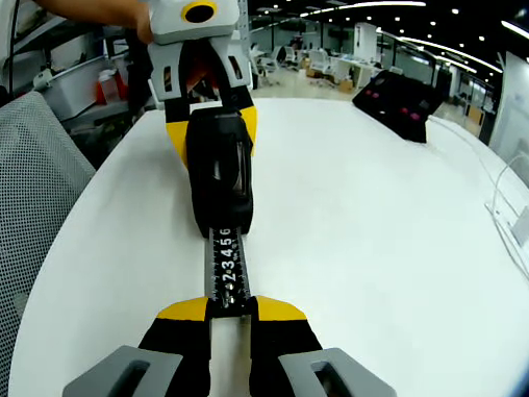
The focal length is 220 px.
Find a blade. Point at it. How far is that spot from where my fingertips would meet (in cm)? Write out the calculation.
Where the fingertips would meet: at (238, 288), depth ≈ 12.5 cm
Blade: at (227, 287), depth ≈ 12.0 cm
Ahead = object depth - fingertip depth = 12.0 - 12.5 = -0.5 cm
Right of the fingertips ≈ -0.7 cm
Down from the fingertips ≈ -0.3 cm
Total distance = √(ahead² + right² + down²) = √((-0.5)² + (-0.7)² + (-0.3)²) = 0.9 cm
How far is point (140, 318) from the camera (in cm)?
11.4
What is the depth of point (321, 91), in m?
2.995
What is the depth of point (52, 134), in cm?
22.4
